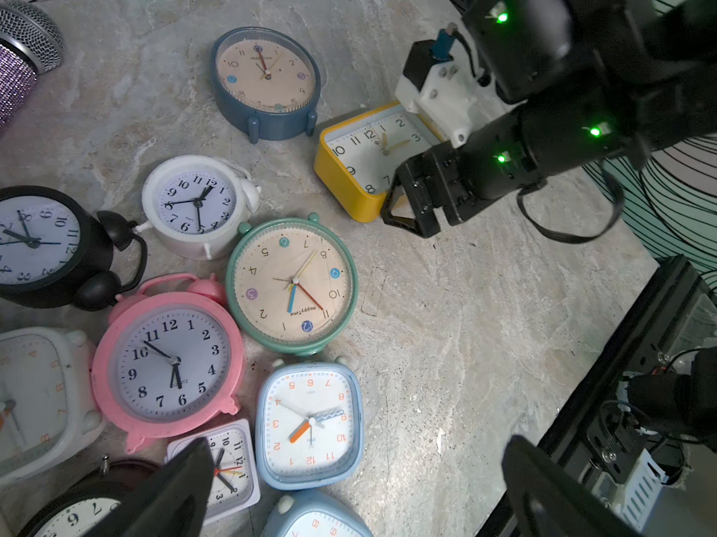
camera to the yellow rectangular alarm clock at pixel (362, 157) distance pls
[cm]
33.3 centimetres
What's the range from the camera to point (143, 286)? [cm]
27.6 centimetres
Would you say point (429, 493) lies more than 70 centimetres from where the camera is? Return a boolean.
false
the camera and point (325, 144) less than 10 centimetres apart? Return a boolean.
false
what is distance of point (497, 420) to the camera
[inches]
13.2 inches
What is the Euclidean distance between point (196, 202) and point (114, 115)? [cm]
14.7 centimetres
